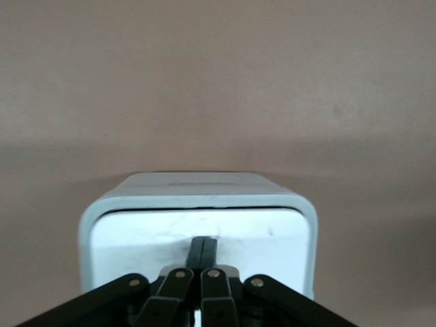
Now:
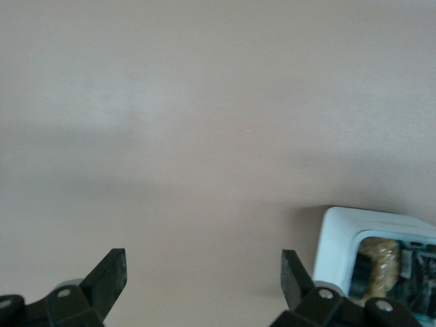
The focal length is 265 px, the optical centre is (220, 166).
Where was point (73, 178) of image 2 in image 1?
out of view
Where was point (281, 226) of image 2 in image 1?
[62, 217]
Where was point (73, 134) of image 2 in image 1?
out of view
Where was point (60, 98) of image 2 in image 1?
out of view
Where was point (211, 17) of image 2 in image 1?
out of view
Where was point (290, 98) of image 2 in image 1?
out of view
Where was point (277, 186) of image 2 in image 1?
[42, 151]
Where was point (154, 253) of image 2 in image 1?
out of view
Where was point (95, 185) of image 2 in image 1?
out of view
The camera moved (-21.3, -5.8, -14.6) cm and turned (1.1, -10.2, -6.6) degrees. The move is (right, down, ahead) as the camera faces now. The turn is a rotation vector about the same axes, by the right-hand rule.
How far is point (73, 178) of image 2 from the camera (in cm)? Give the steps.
Match in image 1: out of view, so can't triangulate
Estimated depth ≈ 44.8 cm
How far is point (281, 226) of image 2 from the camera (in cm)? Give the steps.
Match in image 1: (62, 217)
Lens distortion: small
With the camera's turn undone = (62, 217) rotated by (-1.1, 10.2, 6.6) degrees = (115, 203)
Parallax in x = 115 - 281 = -166 px
Pixels from centre = 115 - 220 = -105 px
Depth = (focal length · move right - pixels from centre · move ahead) / parallax = (265 · (-21.3) - (-105) · (-14.6)) / (-166) = (-5644.5 - 1533) / (-166) = -7177.5 / (-166) = 43.2 cm
